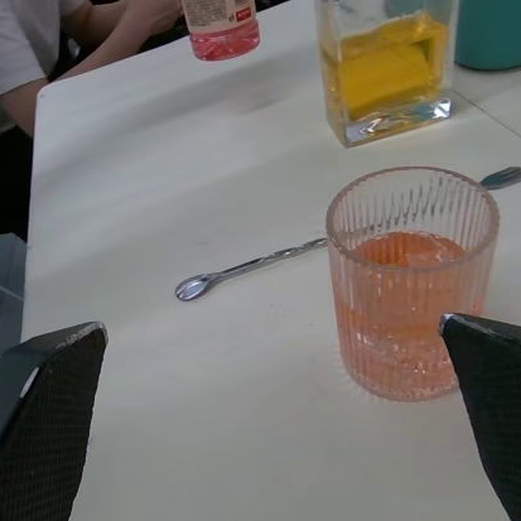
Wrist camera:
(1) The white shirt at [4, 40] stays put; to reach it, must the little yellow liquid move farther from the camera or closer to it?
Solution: Farther.
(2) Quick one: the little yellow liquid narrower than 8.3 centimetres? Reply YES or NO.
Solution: YES.
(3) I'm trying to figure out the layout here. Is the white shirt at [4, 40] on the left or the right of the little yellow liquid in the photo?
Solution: Left.
